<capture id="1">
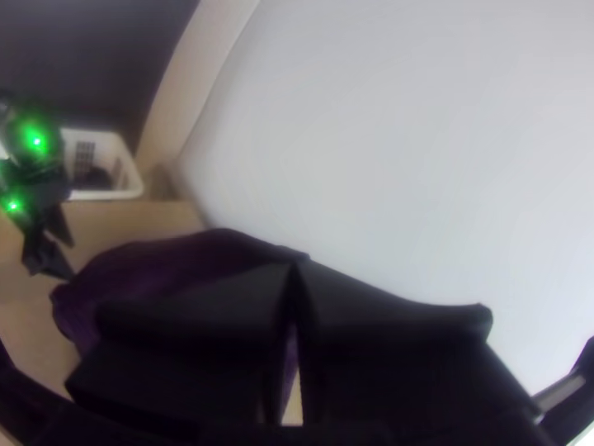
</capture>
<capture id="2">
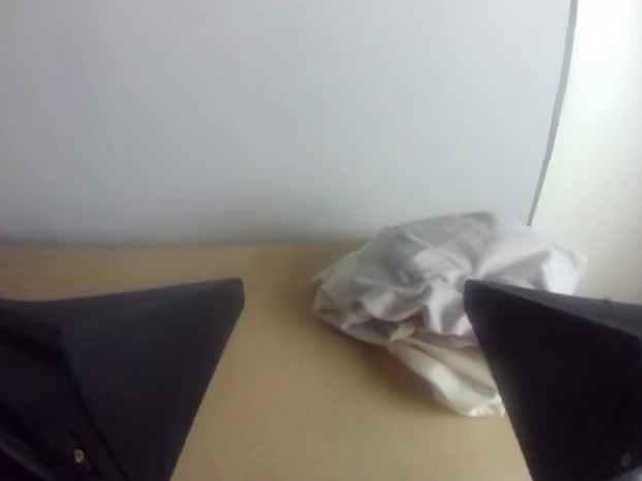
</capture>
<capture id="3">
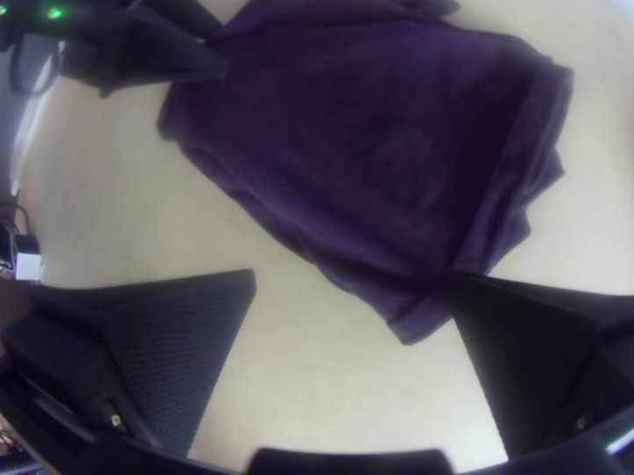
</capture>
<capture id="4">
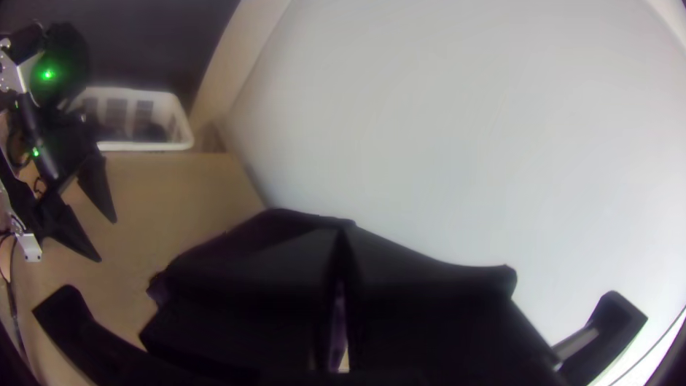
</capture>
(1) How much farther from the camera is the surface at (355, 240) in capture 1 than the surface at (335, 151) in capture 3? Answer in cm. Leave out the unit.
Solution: 46.4
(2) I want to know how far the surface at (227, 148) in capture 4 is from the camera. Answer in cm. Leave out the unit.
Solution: 107.5
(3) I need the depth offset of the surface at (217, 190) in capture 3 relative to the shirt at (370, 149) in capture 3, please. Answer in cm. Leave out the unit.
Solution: 6.9
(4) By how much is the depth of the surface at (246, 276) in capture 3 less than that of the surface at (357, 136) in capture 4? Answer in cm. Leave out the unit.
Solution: 54.3
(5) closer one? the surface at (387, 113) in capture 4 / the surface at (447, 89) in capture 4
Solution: surface at (447, 89) in capture 4
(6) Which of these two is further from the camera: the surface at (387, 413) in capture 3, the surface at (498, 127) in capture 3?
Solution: surface at (387, 413) in capture 3
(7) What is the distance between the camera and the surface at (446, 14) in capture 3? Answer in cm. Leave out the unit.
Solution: 17.7
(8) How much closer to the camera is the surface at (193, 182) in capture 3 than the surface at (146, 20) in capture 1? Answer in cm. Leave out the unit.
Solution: 76.7
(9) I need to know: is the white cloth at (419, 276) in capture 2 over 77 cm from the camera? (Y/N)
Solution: N.
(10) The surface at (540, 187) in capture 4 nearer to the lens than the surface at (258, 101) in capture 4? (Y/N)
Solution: Y.
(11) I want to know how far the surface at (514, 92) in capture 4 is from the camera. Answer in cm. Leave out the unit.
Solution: 41.1
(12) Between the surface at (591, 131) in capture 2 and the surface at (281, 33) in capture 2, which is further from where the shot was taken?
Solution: surface at (591, 131) in capture 2
